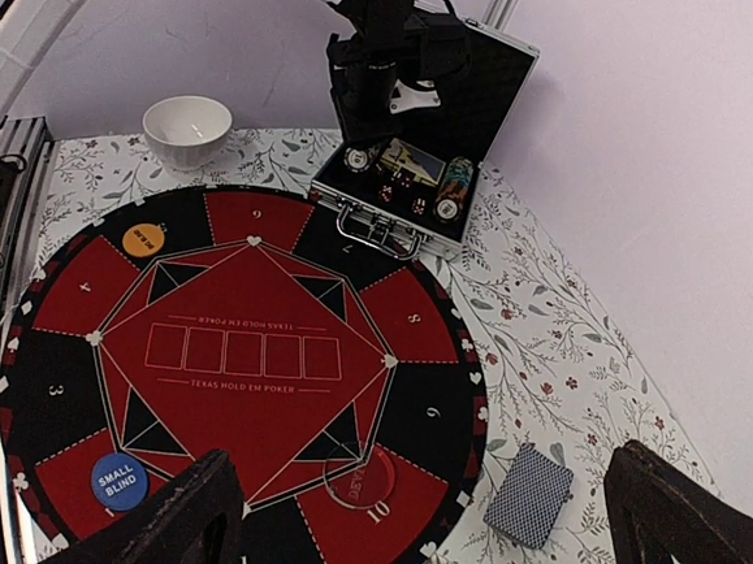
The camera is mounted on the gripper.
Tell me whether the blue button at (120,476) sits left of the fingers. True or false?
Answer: true
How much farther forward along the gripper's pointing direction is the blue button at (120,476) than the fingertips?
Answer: 9.9 cm
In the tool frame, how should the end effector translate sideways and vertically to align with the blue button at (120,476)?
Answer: left: 23.3 cm, down: 18.3 cm
